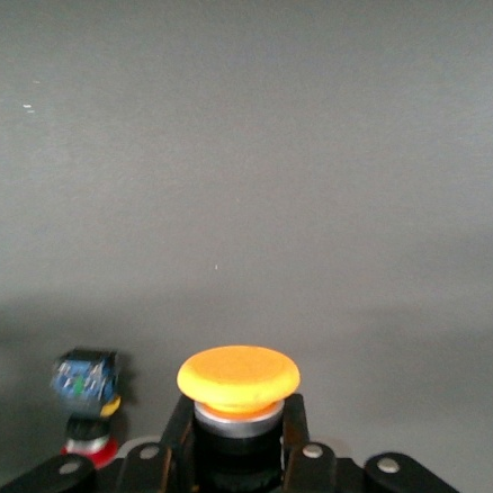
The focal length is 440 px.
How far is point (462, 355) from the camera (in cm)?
29.6
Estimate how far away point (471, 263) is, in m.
0.284
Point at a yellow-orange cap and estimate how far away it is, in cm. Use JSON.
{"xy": [239, 379], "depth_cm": 14.0}
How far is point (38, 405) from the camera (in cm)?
33.1
